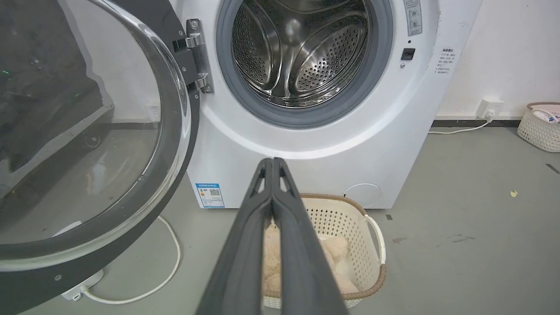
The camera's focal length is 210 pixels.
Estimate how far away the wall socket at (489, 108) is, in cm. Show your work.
True size ≈ 10.3 cm
Edges: (485, 119), (495, 98)
Size in the image = √((495 − 485)² + (119 − 98)²) = 23 px
Distance = focal length × true size / size in the image = 210 × 10.3 / 23 = 94.0 cm
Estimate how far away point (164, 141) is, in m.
0.346
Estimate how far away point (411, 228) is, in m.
0.647
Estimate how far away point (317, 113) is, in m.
0.500
